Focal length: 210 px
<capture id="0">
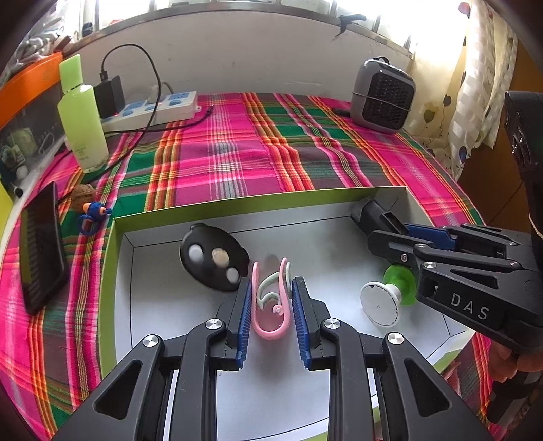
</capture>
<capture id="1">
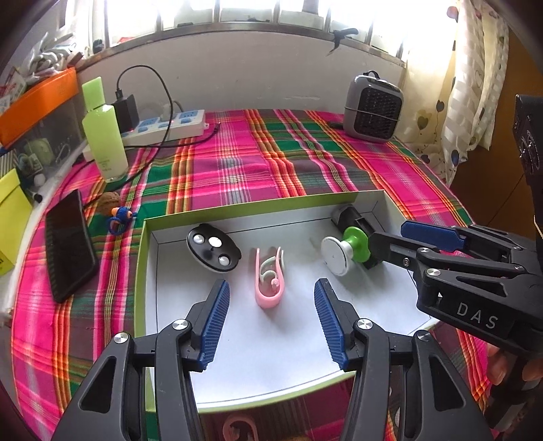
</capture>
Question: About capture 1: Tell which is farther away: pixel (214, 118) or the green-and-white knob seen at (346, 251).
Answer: Pixel (214, 118)

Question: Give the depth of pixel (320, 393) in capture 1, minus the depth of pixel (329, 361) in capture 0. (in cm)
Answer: 4.9 centimeters

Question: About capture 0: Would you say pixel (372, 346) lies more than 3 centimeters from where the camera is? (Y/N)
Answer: Y

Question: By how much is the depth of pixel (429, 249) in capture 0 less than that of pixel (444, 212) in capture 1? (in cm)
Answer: 16.4 centimeters

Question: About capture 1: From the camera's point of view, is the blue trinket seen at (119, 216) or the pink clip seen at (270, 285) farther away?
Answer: The blue trinket

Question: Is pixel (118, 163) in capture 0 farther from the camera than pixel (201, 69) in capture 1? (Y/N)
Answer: N

